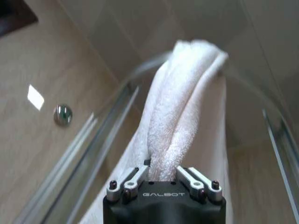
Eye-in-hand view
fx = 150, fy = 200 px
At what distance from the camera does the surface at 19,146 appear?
680 mm.
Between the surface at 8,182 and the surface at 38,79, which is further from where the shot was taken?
The surface at 38,79.
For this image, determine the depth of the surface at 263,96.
556 mm.
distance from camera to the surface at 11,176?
633 mm.
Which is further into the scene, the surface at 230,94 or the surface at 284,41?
The surface at 230,94.
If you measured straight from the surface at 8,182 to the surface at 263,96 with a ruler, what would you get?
1039 mm.
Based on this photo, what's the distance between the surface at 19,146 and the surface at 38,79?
283 mm.
